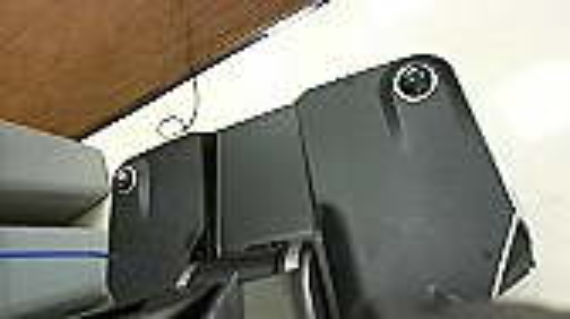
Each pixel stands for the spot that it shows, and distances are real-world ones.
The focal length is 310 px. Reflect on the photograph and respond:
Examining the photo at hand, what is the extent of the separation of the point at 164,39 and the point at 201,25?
15.7cm

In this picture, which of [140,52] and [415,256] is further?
[140,52]

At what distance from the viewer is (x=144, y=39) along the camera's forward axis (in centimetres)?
105.5

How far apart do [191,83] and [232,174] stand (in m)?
0.489

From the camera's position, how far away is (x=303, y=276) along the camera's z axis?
0.338 m

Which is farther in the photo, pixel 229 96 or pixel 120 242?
pixel 229 96

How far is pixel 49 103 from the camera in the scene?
47.11 inches

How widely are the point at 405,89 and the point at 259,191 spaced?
0.271 m

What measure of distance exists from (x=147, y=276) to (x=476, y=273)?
487mm

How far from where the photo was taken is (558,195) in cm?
53.6

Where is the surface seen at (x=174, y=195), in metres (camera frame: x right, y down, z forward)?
(-0.193, 0.063, 0.542)

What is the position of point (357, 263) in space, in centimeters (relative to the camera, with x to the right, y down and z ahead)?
(9.4, 13.2, 39.1)

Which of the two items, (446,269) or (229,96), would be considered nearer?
(446,269)

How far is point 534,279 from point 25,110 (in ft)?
5.501

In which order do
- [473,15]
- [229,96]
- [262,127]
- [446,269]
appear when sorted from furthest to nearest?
[229,96] > [473,15] > [262,127] > [446,269]

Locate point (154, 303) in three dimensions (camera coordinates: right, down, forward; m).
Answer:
(-0.085, 0.095, 0.201)

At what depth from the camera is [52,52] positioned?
3.947 ft

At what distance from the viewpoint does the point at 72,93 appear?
1163 millimetres

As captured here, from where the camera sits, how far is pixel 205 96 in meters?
0.877

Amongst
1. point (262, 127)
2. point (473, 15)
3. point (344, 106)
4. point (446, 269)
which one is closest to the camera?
point (446, 269)

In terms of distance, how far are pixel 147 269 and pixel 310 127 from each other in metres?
0.366

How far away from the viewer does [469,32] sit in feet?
2.113

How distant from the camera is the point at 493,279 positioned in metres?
0.337
